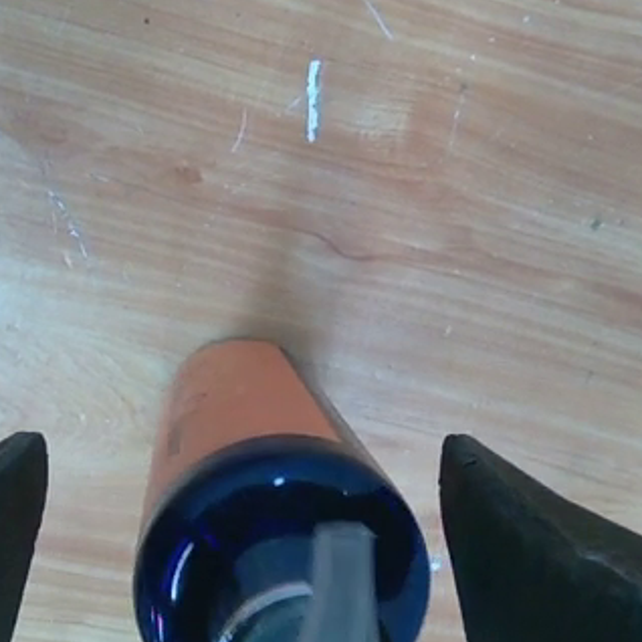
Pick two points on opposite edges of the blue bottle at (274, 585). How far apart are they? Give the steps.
Real size ≈ 5.4 cm
Edge pixels: (135, 567), (425, 606)
Size in pixels = √((425 − 135)² + (606 − 567)²) = 293 px
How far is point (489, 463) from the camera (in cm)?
12.6
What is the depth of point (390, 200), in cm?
26.6
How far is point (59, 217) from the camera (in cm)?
25.9
